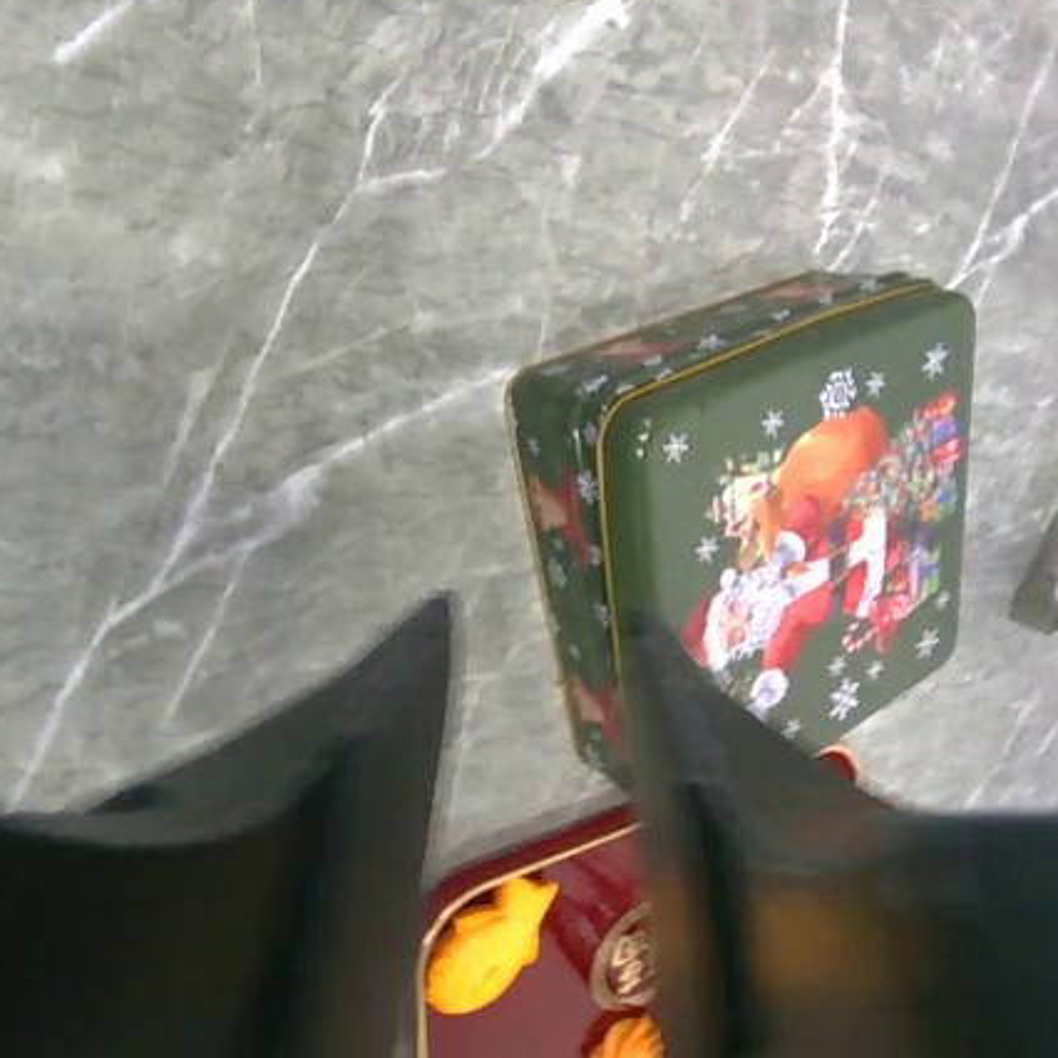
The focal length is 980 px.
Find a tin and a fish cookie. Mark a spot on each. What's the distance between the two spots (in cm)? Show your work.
Tin: at (781, 505), depth: about 33.1 cm
Fish cookie: at (488, 952), depth: about 36.5 cm
Difference in the image plane: about 19.8 cm
Depth difference = 36.5 - 33.1 = 3.4 cm
Total distance = sqrt(difference in the image plane^2 + depth difference^2) = sqrt(19.8^2 + 3.4^2) = 20.1 cm
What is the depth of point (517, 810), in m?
0.383
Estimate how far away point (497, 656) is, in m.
0.360
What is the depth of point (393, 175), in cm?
29.6
